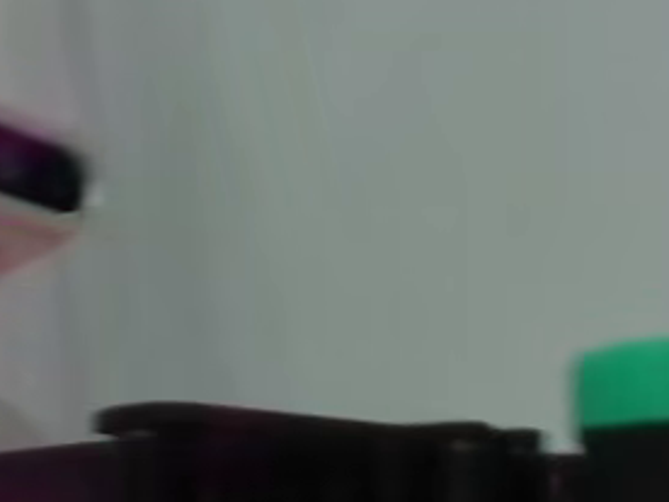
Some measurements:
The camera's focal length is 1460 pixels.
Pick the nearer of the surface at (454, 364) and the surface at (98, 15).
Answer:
The surface at (454, 364)
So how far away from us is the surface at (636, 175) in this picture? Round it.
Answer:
About 65cm
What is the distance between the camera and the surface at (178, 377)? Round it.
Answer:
About 91cm
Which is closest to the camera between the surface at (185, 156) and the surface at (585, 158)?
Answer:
The surface at (585, 158)
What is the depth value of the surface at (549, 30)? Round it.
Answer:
About 70cm
